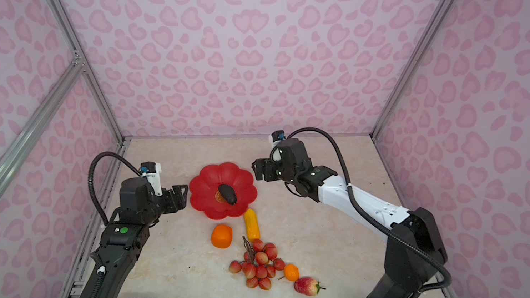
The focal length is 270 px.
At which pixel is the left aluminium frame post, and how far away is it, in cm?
(78, 54), 92.2 cm
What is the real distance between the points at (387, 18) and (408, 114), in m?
0.380
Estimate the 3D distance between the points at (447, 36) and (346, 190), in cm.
69.9
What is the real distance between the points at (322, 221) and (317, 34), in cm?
66.4
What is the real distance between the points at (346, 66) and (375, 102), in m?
0.245
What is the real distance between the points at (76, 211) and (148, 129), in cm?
46.3
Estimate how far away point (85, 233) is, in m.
0.990
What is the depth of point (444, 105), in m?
0.891
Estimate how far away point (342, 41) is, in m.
0.942
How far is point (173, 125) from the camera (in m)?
1.230
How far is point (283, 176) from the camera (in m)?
0.736
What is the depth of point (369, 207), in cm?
51.8
